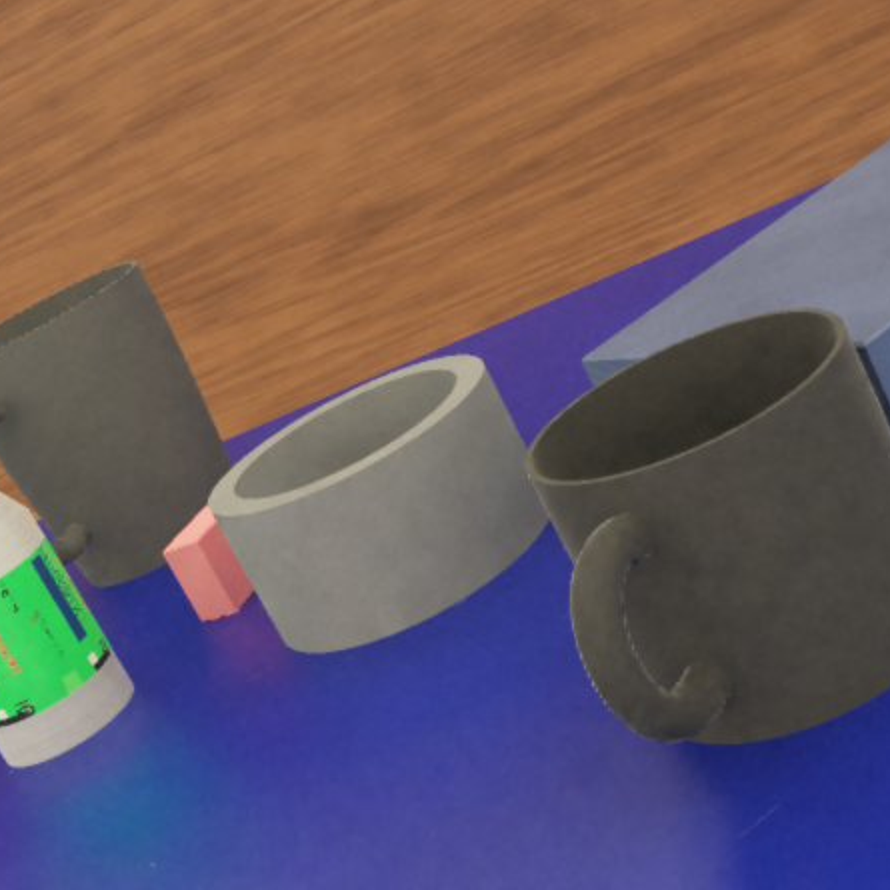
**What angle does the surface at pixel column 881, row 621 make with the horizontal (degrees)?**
approx. 89 deg

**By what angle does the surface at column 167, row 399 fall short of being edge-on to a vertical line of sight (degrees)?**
approx. 4 deg

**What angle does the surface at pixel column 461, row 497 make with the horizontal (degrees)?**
approx. 90 deg

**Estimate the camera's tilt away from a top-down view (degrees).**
approx. 74 deg

